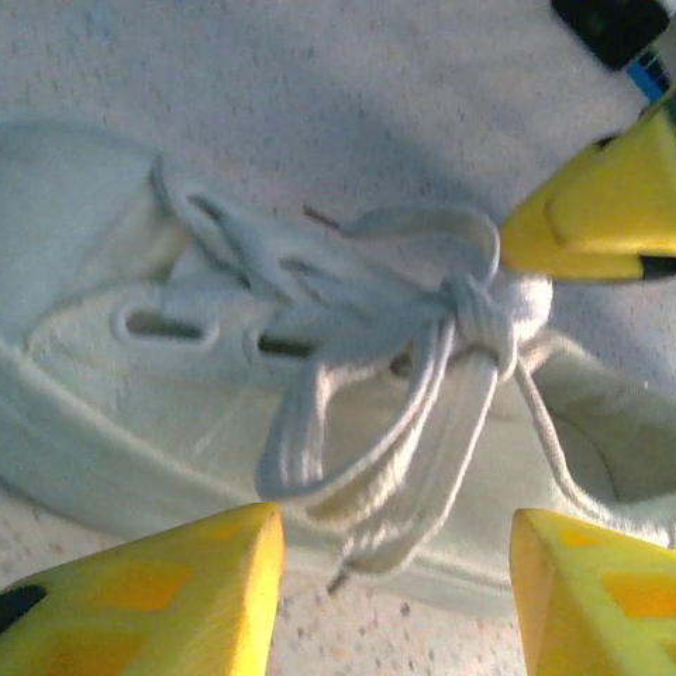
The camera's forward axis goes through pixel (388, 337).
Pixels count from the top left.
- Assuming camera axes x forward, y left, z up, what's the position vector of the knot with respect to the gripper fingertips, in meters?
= 0.023, -0.019, 0.037
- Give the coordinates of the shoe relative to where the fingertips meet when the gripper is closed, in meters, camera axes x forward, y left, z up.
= 0.035, 0.053, 0.029
